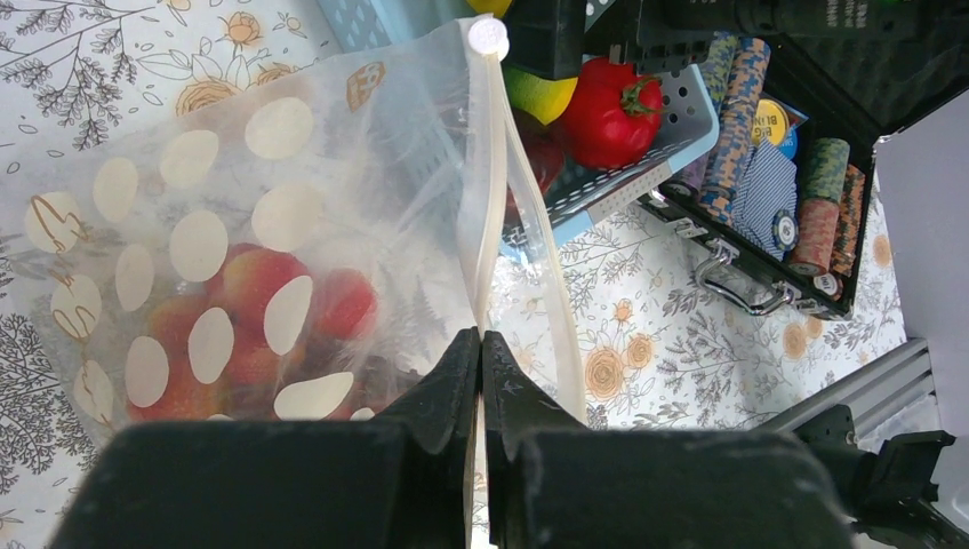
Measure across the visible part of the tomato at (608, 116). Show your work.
Actual size ≈ 6.6 cm
Endpoints: (573, 98), (653, 139)
Apparent size = √((653 - 573)² + (139 - 98)²) = 90 px
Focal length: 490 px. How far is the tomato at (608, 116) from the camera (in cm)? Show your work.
Depth = focal length × actual size / apparent size = 490 × 6.6 / 90 = 35.9 cm
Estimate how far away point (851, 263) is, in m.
0.506
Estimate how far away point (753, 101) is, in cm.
43.4
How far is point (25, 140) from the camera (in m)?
0.242
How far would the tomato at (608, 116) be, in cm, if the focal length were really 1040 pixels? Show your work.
Depth = focal length × actual size / apparent size = 1040 × 6.6 / 90 = 76.3 cm
